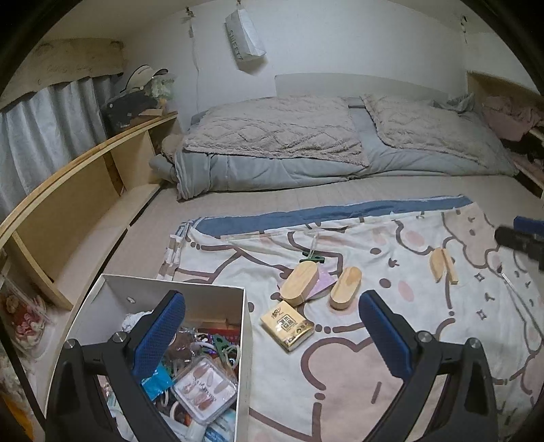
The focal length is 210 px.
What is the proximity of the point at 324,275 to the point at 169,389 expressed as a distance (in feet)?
1.050

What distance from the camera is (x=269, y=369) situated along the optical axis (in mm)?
268

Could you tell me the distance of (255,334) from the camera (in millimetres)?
320

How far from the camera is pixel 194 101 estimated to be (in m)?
0.920

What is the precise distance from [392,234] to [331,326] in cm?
26.7

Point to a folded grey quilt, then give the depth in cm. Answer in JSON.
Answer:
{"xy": [278, 146], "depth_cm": 70.4}

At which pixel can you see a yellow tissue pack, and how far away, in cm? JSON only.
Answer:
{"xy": [287, 326], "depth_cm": 30.1}

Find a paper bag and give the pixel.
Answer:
(246, 37)

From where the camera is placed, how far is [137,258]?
49.0cm

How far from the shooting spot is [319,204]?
61.5cm

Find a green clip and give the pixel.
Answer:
(312, 258)

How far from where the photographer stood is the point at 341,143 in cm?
69.1

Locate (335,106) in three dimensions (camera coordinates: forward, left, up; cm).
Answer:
(78.2, -29.2, 57.1)

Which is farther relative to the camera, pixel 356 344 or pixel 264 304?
pixel 264 304

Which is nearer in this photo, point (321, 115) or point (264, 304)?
point (264, 304)

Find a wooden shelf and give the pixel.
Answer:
(78,190)

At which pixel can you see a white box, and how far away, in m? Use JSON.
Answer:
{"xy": [244, 339], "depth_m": 0.222}

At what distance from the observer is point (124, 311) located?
1.039 feet

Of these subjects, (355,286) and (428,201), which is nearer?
(355,286)

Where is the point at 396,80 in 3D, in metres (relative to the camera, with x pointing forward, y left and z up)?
(0.786, -0.719, 0.870)

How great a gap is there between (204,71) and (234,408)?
126.4 centimetres

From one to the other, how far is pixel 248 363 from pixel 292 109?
2.957 ft

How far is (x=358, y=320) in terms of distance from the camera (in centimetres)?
30.7
